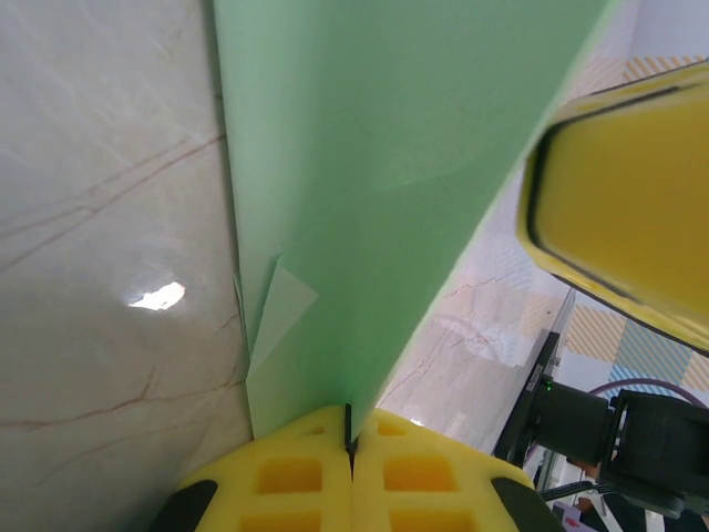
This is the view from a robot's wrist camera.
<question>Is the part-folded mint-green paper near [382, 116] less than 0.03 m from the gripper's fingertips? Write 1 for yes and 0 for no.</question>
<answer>0</answer>
